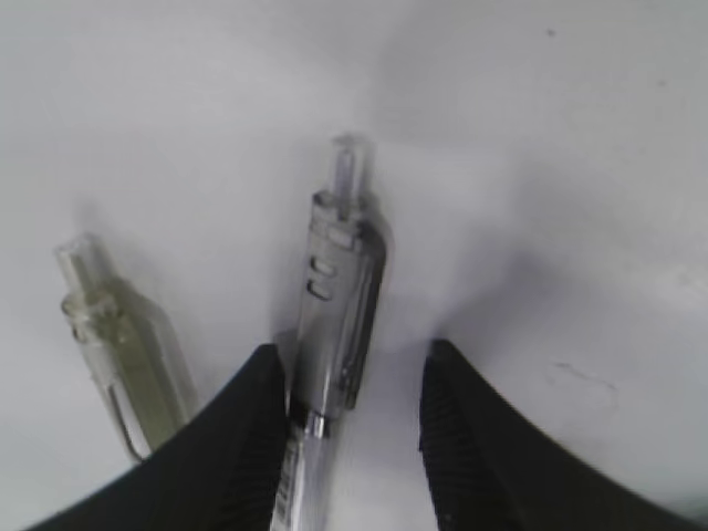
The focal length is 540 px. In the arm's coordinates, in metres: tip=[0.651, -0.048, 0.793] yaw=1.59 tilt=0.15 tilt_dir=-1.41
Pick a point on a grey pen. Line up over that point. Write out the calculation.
Grey pen: pixel (336, 290)
Going straight down, the gripper lands at: (350, 358)
Offset right in the picture ≈ -0.002 m
Offset up in the picture ≈ 0.023 m
Picture right, in the arm's axes = (cos(yaw), sin(yaw)) = (cos(1.59), sin(1.59)) = (-0.019, 1.000)
Picture up, in the arm's axes = (-sin(yaw), cos(yaw)) = (-1.000, -0.019)
Move = offset right · picture right + offset up · picture up = -0.002 · (-0.019, 1.000) + 0.023 · (-1.000, -0.019) = (-0.023, -0.002) m
Goal = tip + move = (0.651, -0.048) + (-0.023, -0.002) = (0.628, -0.050) m
Distance to move = √((-0.023)² + (-0.002)²) = 0.023 m
Lined up before the move (within 0.02 m)? 0.023 ≥ 0.02, so no
